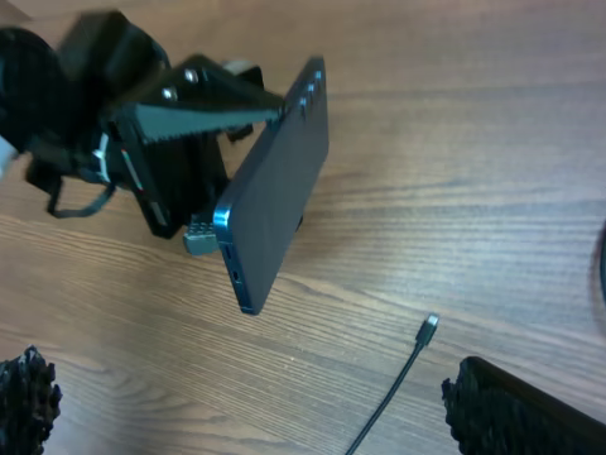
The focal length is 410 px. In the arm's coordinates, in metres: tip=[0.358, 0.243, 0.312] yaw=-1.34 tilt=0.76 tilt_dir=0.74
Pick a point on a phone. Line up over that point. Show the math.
Phone: at (267, 194)
Spot straight below the gripper: (405, 331)
Offset right in the image ≈ -0.037 m
Offset up in the image ≈ 0.072 m
Image right, in the arm's axes = (cos(yaw), sin(yaw)) = (cos(-1.34), sin(-1.34)) = (0.229, -0.973)
Image up, in the arm's axes = (-sin(yaw), cos(yaw)) = (0.973, 0.229)
Move = offset right × image right + offset up × image up = -0.037 × (0.229, -0.973) + 0.072 × (0.973, 0.229) = (0.062, 0.052) m
Target = tip + move = (0.358, 0.243) + (0.062, 0.052) = (0.420, 0.295) m
Distance to move = √(0.062² + 0.052²) = 0.081 m
Lined up to begin with (within 0.02 m)? 0.081 ≥ 0.02, so no
